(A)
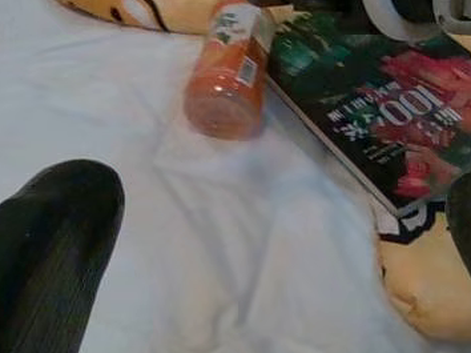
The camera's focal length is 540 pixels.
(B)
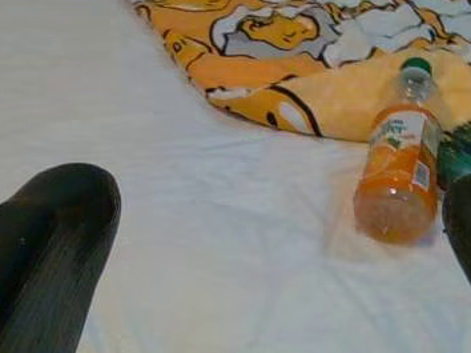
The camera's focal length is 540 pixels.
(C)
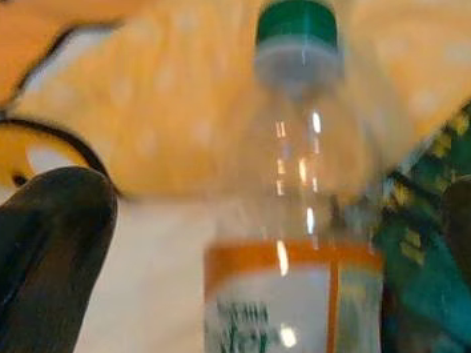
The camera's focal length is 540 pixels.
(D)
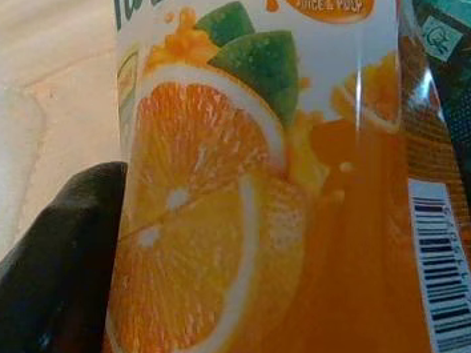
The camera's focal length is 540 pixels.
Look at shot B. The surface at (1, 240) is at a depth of 3 inches.
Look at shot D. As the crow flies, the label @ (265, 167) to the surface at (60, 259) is 1 inch.
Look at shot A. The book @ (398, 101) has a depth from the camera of 15 inches.
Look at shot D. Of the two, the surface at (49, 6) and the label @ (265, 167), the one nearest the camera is the label @ (265, 167).
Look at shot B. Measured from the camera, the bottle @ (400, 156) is 14 inches away.
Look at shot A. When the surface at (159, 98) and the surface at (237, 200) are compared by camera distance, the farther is the surface at (159, 98).
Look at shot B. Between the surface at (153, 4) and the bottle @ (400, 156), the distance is 21 inches.
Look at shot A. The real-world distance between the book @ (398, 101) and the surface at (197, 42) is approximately 7 inches.
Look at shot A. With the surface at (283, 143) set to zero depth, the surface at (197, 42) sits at 3 inches.
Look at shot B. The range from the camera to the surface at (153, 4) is 31 inches.
